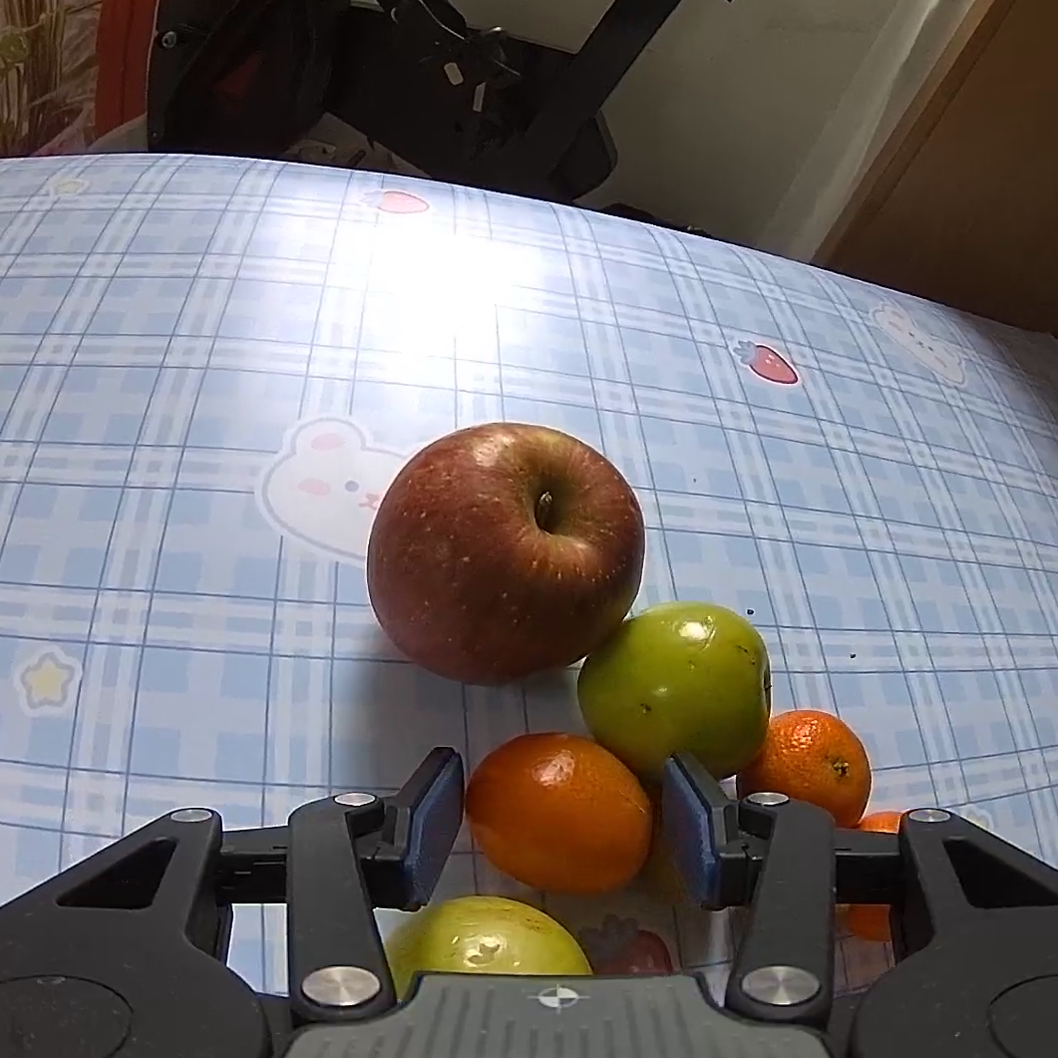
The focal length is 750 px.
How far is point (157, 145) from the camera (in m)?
0.843
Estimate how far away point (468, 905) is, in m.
0.137
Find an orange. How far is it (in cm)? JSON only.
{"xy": [556, 813], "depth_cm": 15.5}
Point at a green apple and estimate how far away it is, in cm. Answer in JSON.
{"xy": [676, 693], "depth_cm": 16.7}
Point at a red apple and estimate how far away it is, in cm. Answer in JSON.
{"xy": [507, 553], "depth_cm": 15.2}
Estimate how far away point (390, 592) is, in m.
0.159
